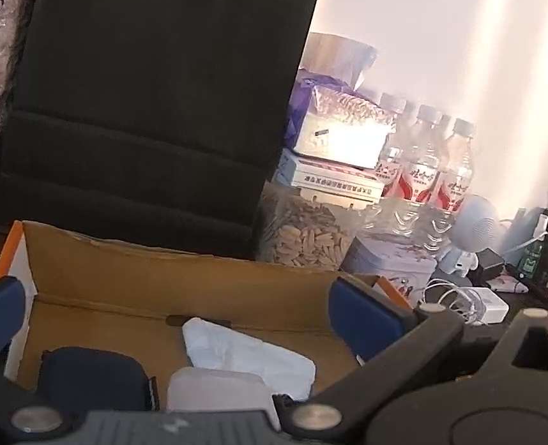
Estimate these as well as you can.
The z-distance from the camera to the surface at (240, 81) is 424mm.
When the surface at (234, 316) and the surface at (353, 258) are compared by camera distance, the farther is the surface at (353, 258).
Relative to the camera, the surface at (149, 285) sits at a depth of 379mm.
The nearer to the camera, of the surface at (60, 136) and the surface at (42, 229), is the surface at (42, 229).
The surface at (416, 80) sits 602mm from the camera.
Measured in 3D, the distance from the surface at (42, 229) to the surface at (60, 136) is 120mm.
